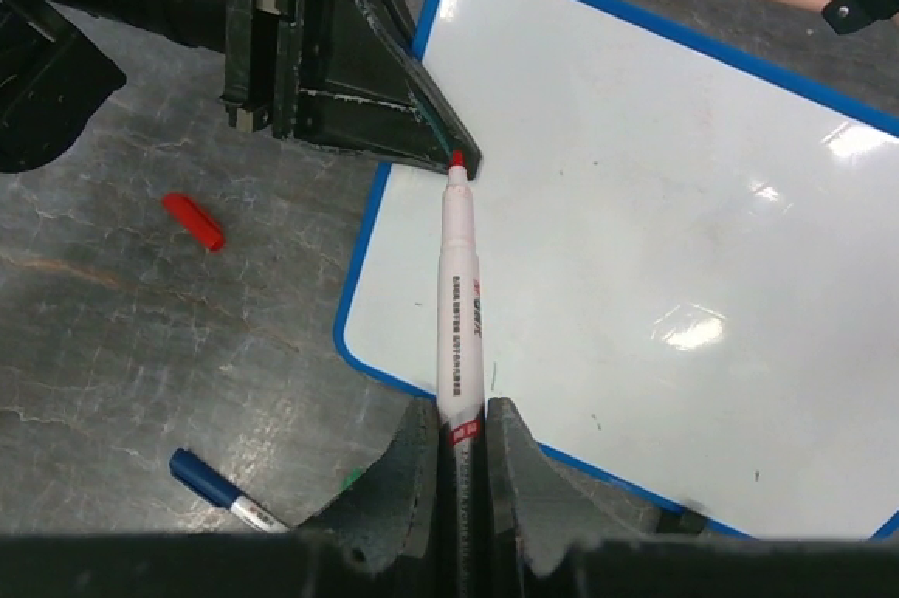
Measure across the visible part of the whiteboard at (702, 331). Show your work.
True size ≈ 21.1 cm
Edges: (635, 488), (809, 82)
Apparent size = √((809 − 635)² + (488 − 82)²) = 442 px
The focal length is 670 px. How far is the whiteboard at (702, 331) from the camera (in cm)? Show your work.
Distance = focal length × true size ÷ apparent size = 670 × 21.1 ÷ 442 = 32.0 cm
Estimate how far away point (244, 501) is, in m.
0.351
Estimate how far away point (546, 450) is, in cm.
36.6
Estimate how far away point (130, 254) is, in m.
0.386
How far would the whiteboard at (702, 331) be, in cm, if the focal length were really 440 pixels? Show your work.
Distance = focal length × true size ÷ apparent size = 440 × 21.1 ÷ 442 = 21.0 cm
